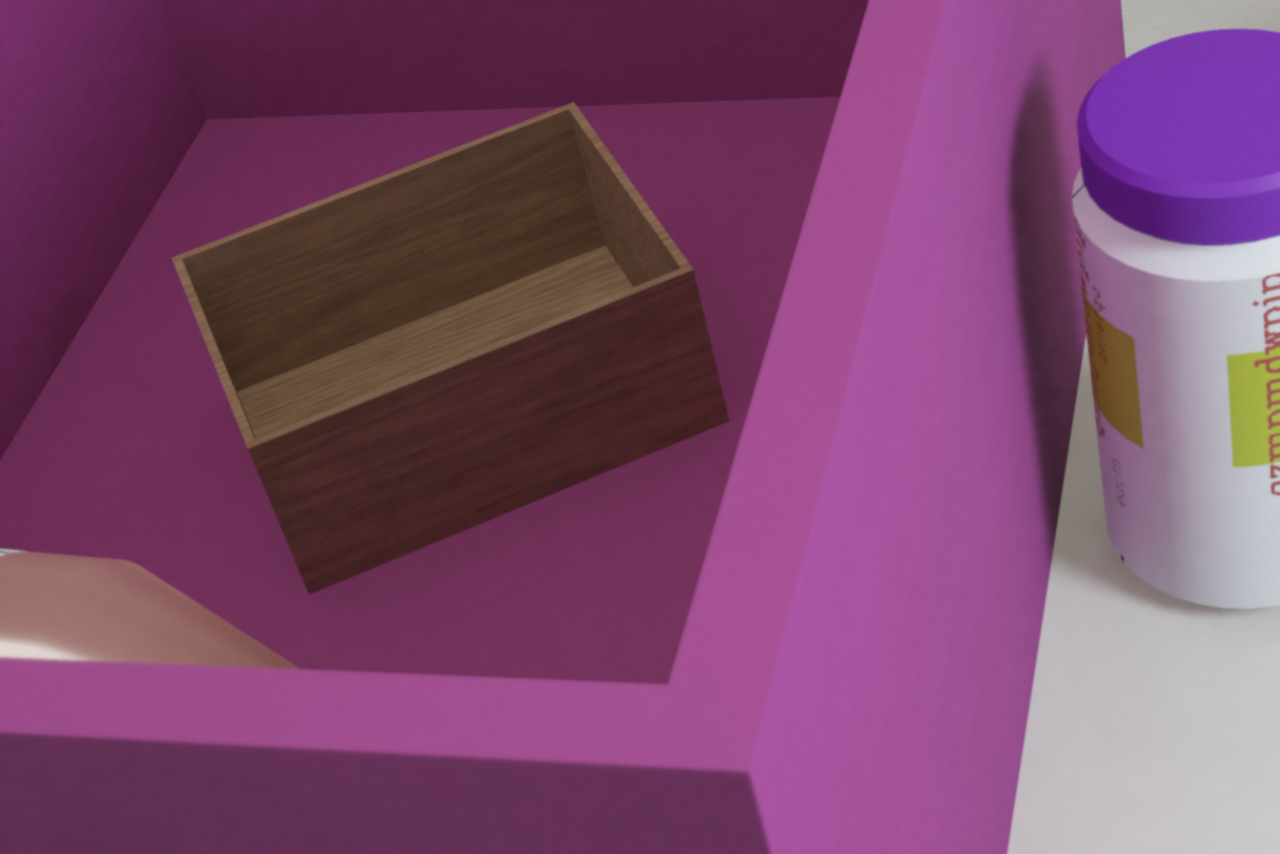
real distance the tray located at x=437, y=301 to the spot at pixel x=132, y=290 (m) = 0.103
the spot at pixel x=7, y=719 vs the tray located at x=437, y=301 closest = spot at pixel x=7, y=719
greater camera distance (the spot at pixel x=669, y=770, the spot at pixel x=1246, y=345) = spot at pixel x=1246, y=345
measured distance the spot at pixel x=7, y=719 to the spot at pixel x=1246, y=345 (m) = 0.254
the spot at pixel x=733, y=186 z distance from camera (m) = 0.676
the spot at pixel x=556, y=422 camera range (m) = 0.582
